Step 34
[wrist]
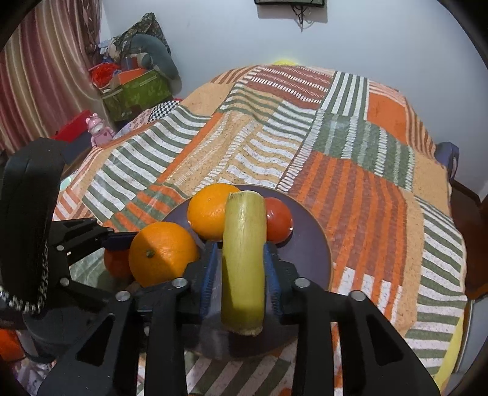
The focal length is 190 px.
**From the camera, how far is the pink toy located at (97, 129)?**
roughly 67.4 centimetres

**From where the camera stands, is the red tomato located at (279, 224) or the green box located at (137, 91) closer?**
the red tomato

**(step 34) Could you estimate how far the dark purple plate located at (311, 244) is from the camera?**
roughly 17.7 centimetres

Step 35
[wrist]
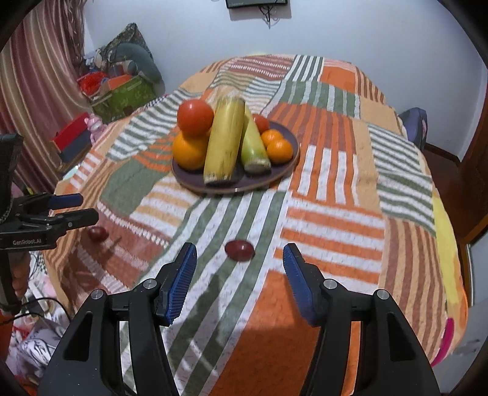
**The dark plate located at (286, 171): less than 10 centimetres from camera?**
nope

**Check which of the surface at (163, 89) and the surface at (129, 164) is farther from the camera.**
the surface at (163, 89)

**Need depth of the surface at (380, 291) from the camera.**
roughly 6.1 centimetres

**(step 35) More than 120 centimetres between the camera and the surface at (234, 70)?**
nope

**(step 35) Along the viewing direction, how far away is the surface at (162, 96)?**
roughly 147.6 centimetres

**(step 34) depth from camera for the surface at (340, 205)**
roughly 21.0 centimetres

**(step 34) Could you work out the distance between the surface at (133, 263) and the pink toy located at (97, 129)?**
roughly 89.0 centimetres

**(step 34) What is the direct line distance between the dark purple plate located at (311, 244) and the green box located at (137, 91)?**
roughly 149.0 centimetres

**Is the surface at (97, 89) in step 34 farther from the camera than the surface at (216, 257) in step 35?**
yep

